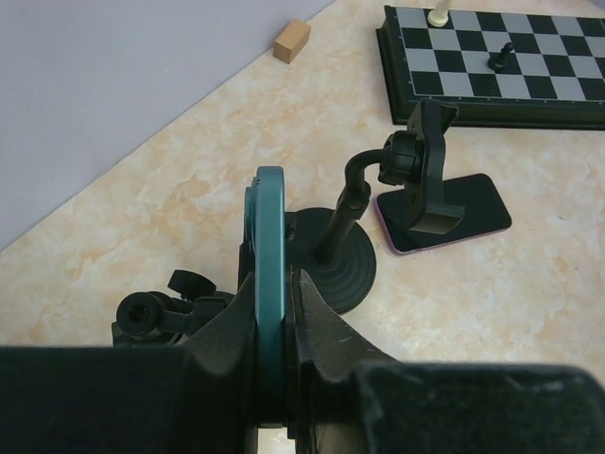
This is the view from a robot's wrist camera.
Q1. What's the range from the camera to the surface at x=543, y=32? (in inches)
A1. 21.5 in

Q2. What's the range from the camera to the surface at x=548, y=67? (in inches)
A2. 20.5 in

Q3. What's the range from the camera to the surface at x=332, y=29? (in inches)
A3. 21.7 in

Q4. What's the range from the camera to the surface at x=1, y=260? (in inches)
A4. 14.7 in

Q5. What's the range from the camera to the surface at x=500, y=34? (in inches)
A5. 21.0 in

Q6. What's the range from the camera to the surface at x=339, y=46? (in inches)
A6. 21.3 in

